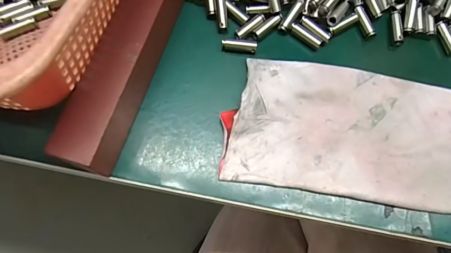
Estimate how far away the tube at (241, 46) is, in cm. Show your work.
Opposite edges: (221, 43), (257, 47)
True span ≈ 2.5 cm
Span in pixels = √((257 − 221)² + (47 − 43)²) = 36 px
Focal length ≈ 340 px
Depth = focal length × true span ÷ span in pixels = 340 × 2.5 ÷ 36 = 23.6 cm
